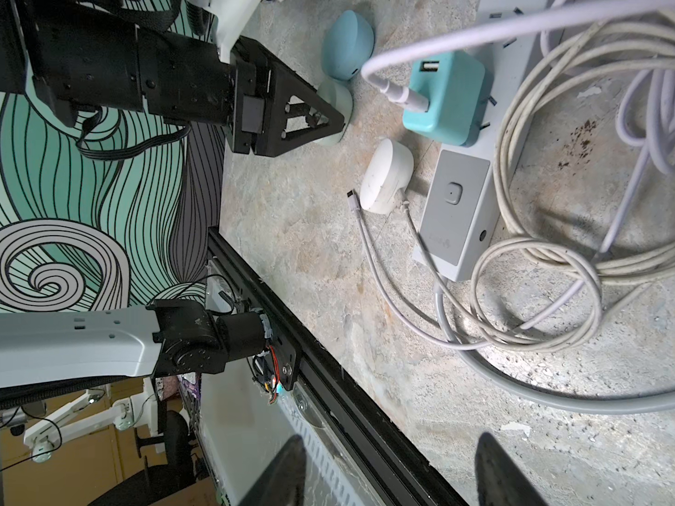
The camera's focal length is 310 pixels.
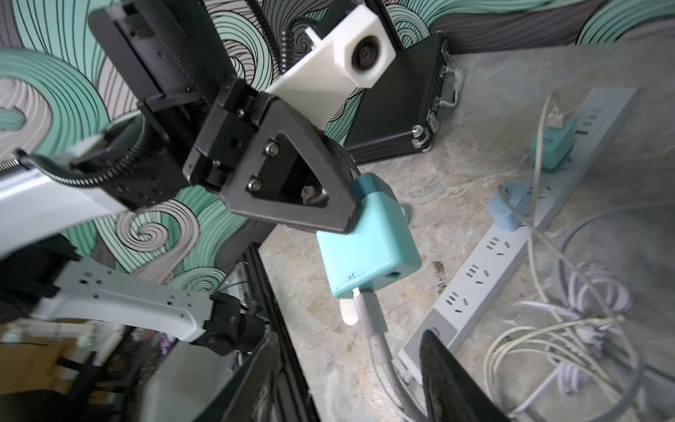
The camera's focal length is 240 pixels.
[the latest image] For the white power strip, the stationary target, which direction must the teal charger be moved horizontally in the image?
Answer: right
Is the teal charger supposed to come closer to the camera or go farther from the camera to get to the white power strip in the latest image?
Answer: farther
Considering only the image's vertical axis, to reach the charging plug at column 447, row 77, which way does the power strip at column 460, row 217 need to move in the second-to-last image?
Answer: up
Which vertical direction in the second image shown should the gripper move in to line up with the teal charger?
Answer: up
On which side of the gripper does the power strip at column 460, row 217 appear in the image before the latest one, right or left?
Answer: right
